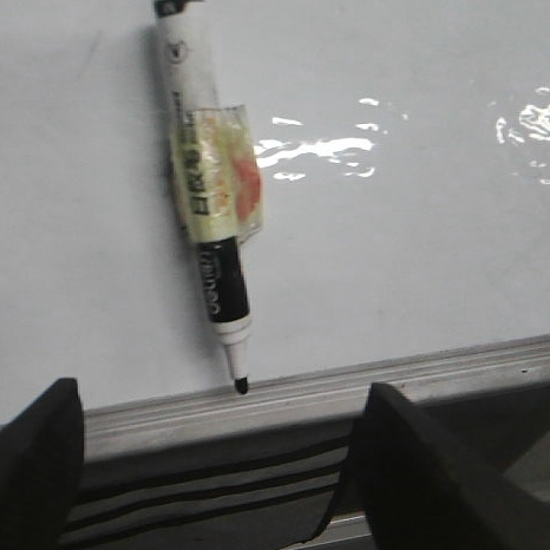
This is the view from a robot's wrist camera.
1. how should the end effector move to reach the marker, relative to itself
0.4 inches left, then 2.7 inches up, then 3.3 inches forward
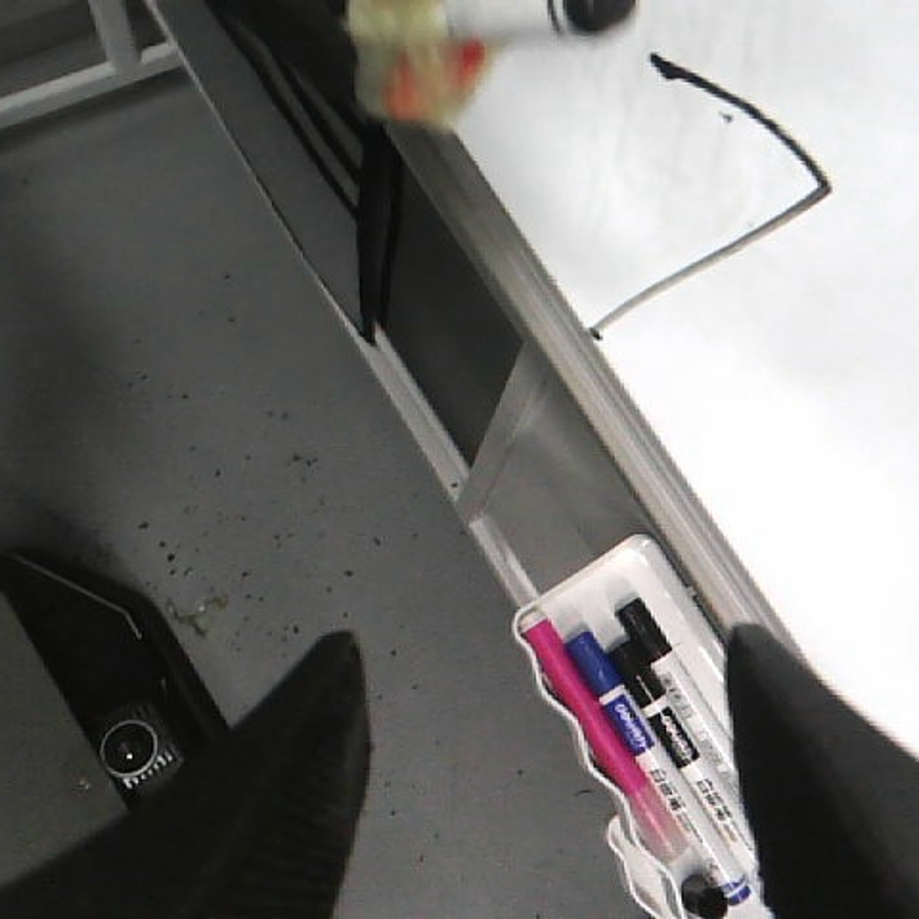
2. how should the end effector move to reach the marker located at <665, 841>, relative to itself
2.2 inches right, then 10.4 inches down, then 9.9 inches forward
